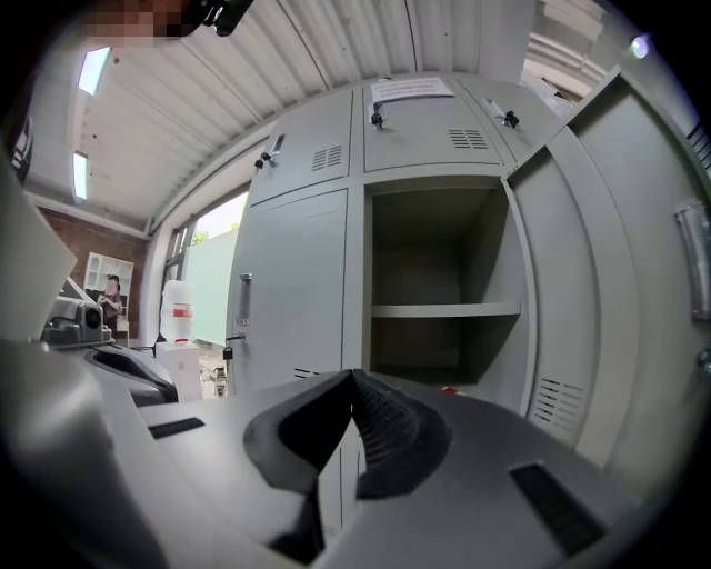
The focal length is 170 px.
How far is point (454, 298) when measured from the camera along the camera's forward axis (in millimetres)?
555

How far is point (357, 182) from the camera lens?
0.276m

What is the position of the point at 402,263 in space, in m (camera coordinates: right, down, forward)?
(0.183, -0.085, 0.628)

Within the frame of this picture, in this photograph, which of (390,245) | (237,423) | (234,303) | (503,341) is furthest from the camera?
(390,245)

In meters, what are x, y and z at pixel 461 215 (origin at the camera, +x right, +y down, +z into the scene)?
(0.266, -0.178, 0.361)

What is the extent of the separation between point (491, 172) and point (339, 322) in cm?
35.9

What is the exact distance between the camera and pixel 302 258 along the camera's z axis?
0.929 ft

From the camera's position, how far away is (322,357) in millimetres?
247

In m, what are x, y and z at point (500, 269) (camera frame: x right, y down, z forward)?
(0.300, -0.034, 0.283)

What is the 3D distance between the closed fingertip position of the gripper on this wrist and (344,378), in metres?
0.010

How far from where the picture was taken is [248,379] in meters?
0.286

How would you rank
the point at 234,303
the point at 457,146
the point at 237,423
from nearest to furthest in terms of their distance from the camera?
the point at 237,423 < the point at 457,146 < the point at 234,303

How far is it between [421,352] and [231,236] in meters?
2.051

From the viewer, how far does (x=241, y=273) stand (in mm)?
329

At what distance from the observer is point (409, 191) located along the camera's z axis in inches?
11.29

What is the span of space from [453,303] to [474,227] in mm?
280

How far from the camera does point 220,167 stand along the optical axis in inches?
55.82

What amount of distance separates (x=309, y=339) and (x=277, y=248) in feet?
0.602

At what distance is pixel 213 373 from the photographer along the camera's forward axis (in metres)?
1.142

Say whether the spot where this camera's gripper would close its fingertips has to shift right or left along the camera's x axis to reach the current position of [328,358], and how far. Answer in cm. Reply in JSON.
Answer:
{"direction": "left", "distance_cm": 3.4}

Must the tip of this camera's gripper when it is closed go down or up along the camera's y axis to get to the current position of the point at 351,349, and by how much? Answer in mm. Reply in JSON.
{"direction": "down", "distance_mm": 39}

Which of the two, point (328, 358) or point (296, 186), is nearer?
point (328, 358)

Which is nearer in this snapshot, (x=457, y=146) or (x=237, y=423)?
(x=237, y=423)

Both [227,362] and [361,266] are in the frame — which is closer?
[361,266]

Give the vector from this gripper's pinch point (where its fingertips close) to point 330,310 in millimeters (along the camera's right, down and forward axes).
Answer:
(-31, -15, 148)

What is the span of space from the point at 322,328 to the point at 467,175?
13.69 inches

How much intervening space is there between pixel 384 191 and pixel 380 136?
0.145 m
